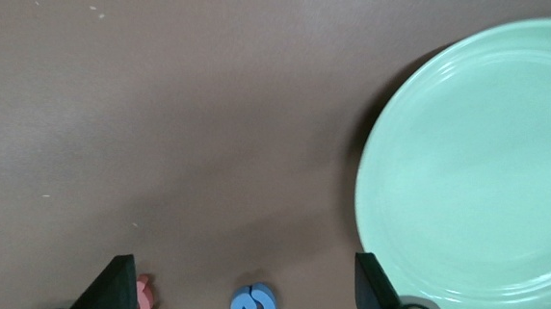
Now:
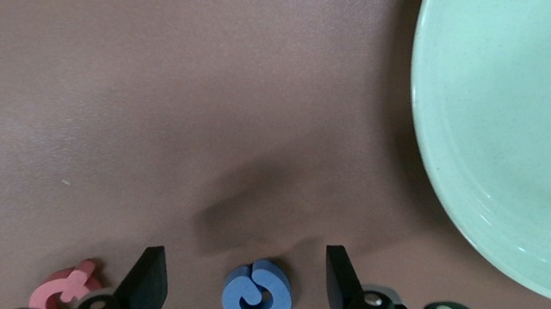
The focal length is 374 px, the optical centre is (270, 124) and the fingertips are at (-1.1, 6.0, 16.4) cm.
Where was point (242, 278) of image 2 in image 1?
[245, 294]
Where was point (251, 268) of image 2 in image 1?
[251, 288]
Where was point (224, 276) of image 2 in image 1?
[233, 293]
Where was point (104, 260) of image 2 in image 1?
[155, 275]
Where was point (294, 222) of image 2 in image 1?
[280, 259]
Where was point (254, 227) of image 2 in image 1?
[254, 261]
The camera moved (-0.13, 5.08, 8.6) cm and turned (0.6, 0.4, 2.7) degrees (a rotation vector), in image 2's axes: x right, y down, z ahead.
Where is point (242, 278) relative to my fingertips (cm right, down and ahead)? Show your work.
Match in image 1: (245, 294)
Lens distortion: small
Without the rotation = (245, 294) rotated by (-0.6, -0.4, -2.7) degrees = (250, 300)
Shift in y = 300 - 278 = 22 px
Pixels from centre = 300 - 124 = 176 px
Depth = (focal length · move down - pixels from centre · move ahead) / shift = (374 · 5.08 - 176 · 8.6) / 22 = (1899.92 - 1513.6) / 22 = 386.32 / 22 = 17.6 cm
Right of the camera = (x - centre x) · depth / focal length = (242 - 270) · 17.6 / 374 = -1.3 cm
Down from the camera = (y - centre y) · depth / focal length = (278 - 124) · 17.6 / 374 = 7.2 cm
Offset = (right, down, depth) - fingertips = (-1.3, 7.2, 17.6) - (-1.1, 6.0, 16.4) = (-0.2, 1.2, 1.2) cm
Between the fingers? maybe
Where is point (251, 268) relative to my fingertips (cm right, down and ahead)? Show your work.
Match in image 1: (251, 288)
Lens distortion: small
Without the rotation = (251, 288) rotated by (-0.6, -0.4, -2.7) degrees = (256, 294)
Shift in y = 294 - 268 = 26 px
Pixels from centre = 294 - 124 = 170 px
Depth = (focal length · move down - pixels from centre · move ahead) / shift = (374 · 5.08 - 170 · 8.6) / 26 = (1899.92 - 1462) / 26 = 437.92 / 26 = 16.8 cm
Right of the camera = (x - centre x) · depth / focal length = (251 - 270) · 16.8 / 374 = -0.9 cm
Down from the camera = (y - centre y) · depth / focal length = (268 - 124) · 16.8 / 374 = 6.5 cm
Offset = (right, down, depth) - fingertips = (-0.9, 6.5, 16.8) - (-1.1, 6.0, 16.4) = (0.2, 0.5, 0.4) cm
Between the fingers? yes
